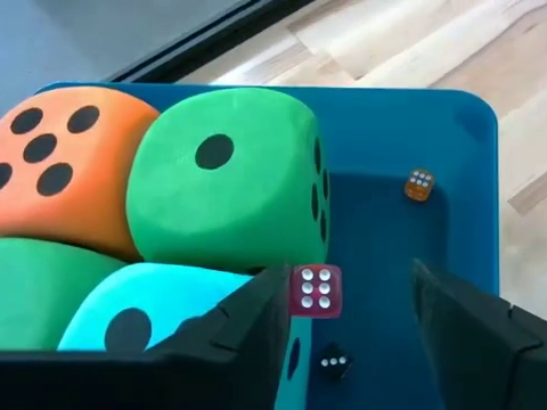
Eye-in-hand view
Query: How far ahead of the fingertips, in the direction they point, is the orange die located at <49, 160>?
Result: 6.4 cm
Query: how much do we shift the wrist sideways to center the fingers on the orange die located at <49, 160>
Result: 13.1 cm left
Query: what's the forward distance to the teal die located at <140, 313> from the fingertips along the approach axis
Result: 0.9 cm
Query: Quick sanity check: is the blue tray located at <470, 171> closer than 5 cm to the end effector tips?
Result: no
Query: What planar move lines the claw up with the teal die located at <140, 313>, no forward motion?
Result: 7.2 cm left; 2.2 cm down
Query: How far vertically does the orange die located at <49, 160> sit from the gripper's forward line, in the gripper's own frame?
Result: 2.0 cm up
